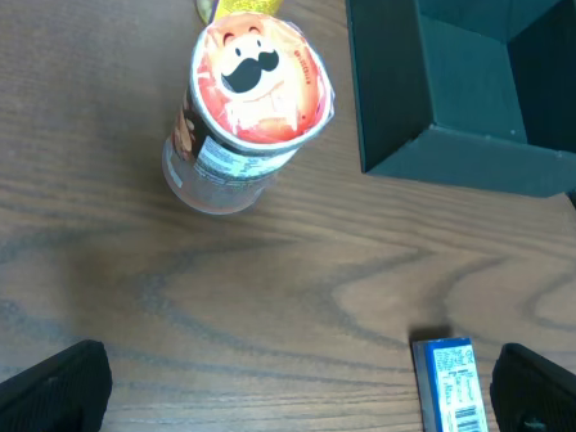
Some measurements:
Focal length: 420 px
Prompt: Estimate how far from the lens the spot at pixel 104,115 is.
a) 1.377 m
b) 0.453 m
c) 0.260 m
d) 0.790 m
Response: c) 0.260 m

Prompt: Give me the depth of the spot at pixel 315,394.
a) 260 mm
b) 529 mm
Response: a) 260 mm

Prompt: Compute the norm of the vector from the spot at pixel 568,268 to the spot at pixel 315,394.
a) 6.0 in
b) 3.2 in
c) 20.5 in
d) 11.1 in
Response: d) 11.1 in

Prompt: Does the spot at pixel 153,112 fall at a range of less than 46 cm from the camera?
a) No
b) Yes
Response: b) Yes

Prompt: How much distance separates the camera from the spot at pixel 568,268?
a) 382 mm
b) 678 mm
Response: a) 382 mm

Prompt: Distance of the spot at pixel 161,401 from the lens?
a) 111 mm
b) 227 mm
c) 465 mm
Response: b) 227 mm

